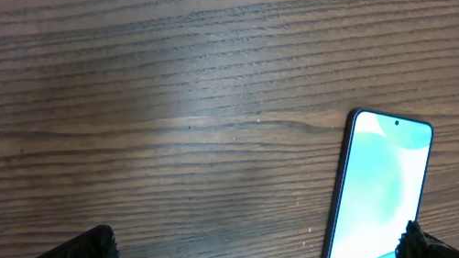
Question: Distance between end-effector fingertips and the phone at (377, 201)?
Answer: 152 mm.

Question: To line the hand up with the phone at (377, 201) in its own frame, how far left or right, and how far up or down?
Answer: Right 85 mm, down 67 mm.

